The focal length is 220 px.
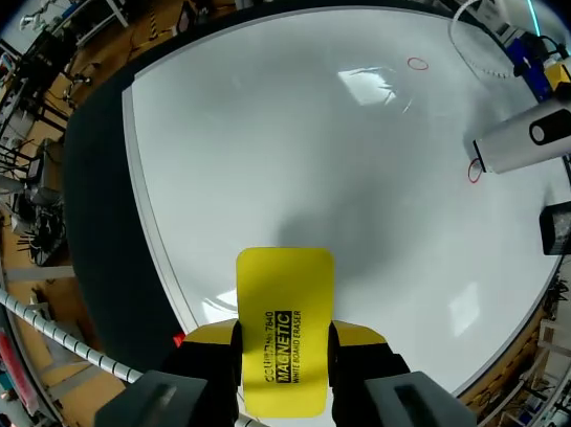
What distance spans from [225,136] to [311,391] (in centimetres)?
21.1

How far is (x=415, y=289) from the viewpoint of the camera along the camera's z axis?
0.170m

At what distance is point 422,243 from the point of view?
17.7 cm

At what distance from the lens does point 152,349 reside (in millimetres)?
166

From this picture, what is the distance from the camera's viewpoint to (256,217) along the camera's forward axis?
183mm

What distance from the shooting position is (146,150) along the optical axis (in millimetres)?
197

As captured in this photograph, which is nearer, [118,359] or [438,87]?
[118,359]

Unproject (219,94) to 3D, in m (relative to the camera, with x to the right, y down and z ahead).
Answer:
(-0.070, -0.128, 0.204)

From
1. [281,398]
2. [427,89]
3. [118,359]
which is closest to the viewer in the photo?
[281,398]

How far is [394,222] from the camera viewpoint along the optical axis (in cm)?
18.0

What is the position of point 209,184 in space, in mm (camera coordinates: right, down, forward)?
(-68, -26, 189)

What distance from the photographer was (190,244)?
0.594 ft

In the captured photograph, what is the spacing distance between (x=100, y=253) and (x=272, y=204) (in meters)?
0.207

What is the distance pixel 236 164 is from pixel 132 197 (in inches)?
4.64

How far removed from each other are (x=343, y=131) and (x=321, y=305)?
0.522 ft

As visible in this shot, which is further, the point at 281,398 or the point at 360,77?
the point at 360,77

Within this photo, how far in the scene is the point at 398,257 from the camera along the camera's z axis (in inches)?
6.90
